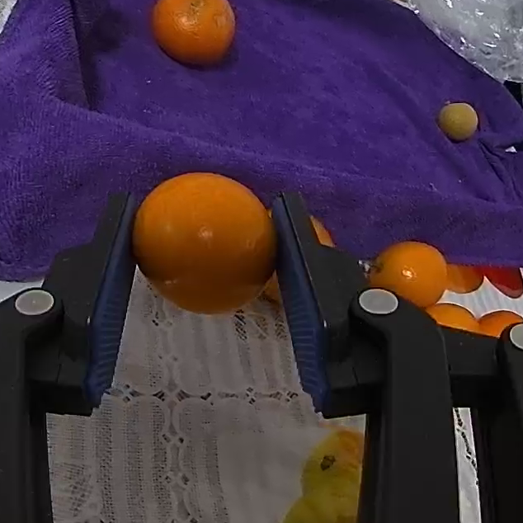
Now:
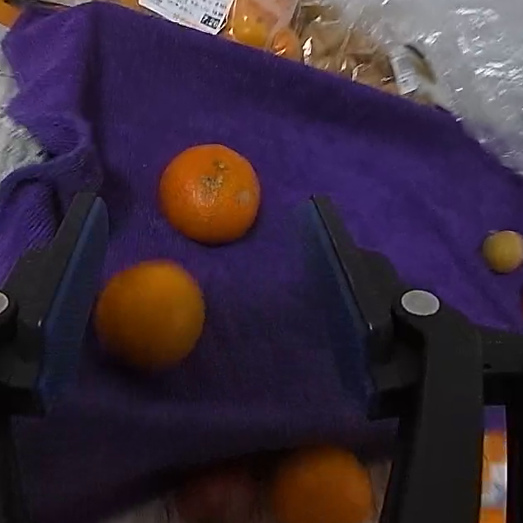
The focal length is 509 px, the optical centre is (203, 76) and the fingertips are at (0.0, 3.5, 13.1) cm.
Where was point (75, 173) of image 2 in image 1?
out of view
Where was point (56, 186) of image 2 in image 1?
out of view
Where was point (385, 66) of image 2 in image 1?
out of view
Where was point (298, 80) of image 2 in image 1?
out of view
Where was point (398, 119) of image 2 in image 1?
[360, 5]
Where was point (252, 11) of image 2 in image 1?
out of view
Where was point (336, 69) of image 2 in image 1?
out of view
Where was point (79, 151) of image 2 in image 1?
out of view
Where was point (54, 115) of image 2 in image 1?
out of view
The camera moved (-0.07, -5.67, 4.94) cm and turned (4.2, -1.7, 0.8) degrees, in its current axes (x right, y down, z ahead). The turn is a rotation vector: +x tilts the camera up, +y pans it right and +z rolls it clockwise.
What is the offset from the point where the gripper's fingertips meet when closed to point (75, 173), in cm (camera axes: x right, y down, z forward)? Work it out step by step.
Match in image 1: out of view, so can't triangulate
Estimated depth ~ 15.4 cm
Right of the camera = (x - centre x) * depth / focal length = (75 - 203) * 15.4 / 509 = -3.9 cm
Down from the camera = (y - centre y) * depth / focal length = (173 - 76) * 15.4 / 509 = 2.9 cm
Offset = (right, down, depth) - fingertips = (-3.9, 2.9, 15.4) - (0.0, 3.5, 13.1) = (-3.9, -0.6, 2.3) cm
Between the fingers? no
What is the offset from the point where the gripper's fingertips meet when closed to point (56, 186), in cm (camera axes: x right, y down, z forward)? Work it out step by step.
Match in image 1: out of view, so can't triangulate
Estimated depth ~ 15.3 cm
Right of the camera ~ -4.6 cm
Down from the camera ~ 3.4 cm
Offset = (right, down, depth) - fingertips = (-4.6, 3.4, 15.3) - (0.0, 3.5, 13.1) = (-4.6, -0.1, 2.2) cm
Between the fingers? no
